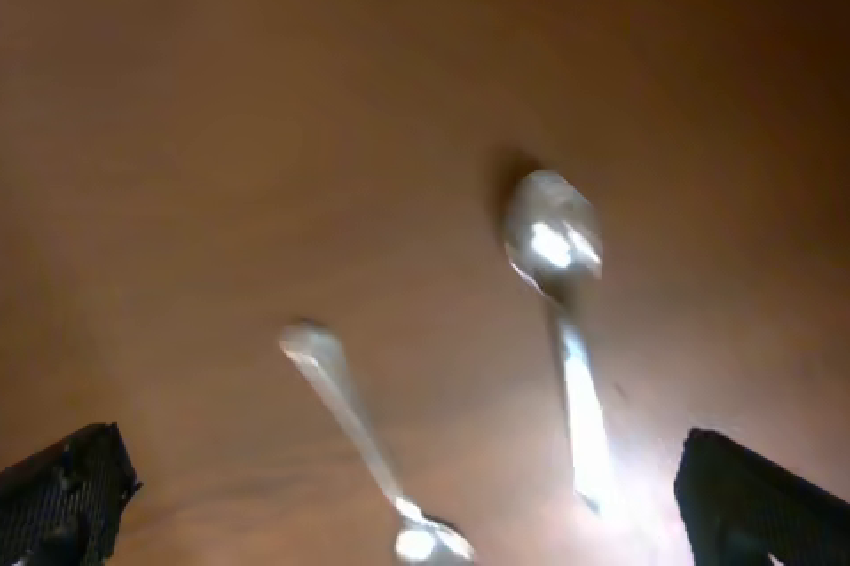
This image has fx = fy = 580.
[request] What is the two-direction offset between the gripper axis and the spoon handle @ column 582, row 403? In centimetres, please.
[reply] Go 10.2 cm right and 14.2 cm down.
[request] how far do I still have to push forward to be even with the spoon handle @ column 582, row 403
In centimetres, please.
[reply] 18.3 cm or so.
